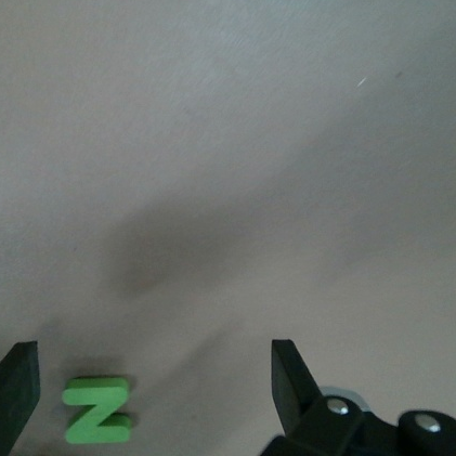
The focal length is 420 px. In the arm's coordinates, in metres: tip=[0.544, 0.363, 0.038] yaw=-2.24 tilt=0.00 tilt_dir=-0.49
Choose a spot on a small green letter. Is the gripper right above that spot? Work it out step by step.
Small green letter: at (96, 424)
Spot straight below the gripper: (159, 311)
Gap right in the image: about -0.032 m
Gap up in the image: about -0.055 m
Image right, in the arm's axes = (cos(yaw), sin(yaw)) = (cos(-2.24), sin(-2.24)) = (-0.620, -0.784)
Image up, in the arm's axes = (-sin(yaw), cos(yaw)) = (0.784, -0.620)
Move = gap right * image right + gap up * image up = -0.032 * (-0.620, -0.784) + (-0.055) * (0.784, -0.620) = (-0.023, 0.059) m
Target = tip + move = (0.544, 0.363) + (-0.023, 0.059) = (0.521, 0.422) m
Length of the move = sqrt((-0.023)^2 + 0.059^2) = 0.063 m
Lined up (within 0.02 m)? 0.063 >= 0.02, so no
